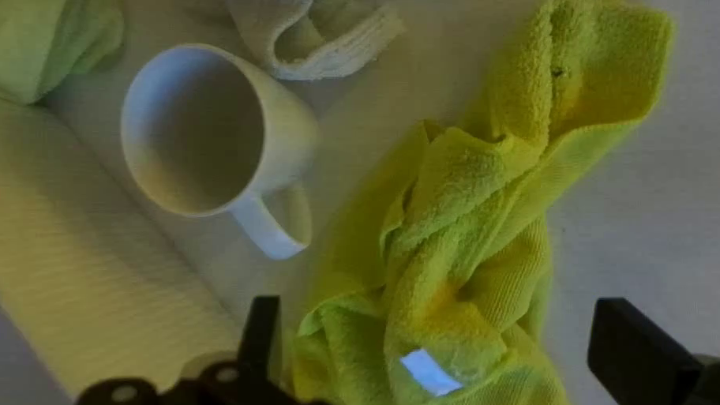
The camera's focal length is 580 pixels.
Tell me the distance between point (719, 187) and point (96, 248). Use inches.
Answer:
I'd say 13.5 in.
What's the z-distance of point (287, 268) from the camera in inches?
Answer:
It's about 15.0 in away.
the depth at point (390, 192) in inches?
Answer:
It's about 14.0 in away.
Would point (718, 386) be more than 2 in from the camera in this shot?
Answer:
Yes
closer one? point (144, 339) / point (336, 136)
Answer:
Point (144, 339) is closer.
